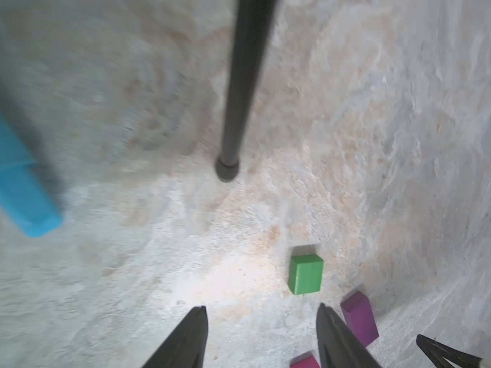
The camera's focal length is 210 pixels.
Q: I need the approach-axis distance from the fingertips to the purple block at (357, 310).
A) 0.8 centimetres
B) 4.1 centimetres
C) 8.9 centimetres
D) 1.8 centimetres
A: C
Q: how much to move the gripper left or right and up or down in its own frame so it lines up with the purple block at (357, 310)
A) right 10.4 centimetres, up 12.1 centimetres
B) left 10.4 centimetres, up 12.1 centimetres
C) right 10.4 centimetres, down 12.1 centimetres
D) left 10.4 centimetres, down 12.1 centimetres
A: C
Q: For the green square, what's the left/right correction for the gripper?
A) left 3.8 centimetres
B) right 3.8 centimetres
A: B
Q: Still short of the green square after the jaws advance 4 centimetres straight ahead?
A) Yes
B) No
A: A
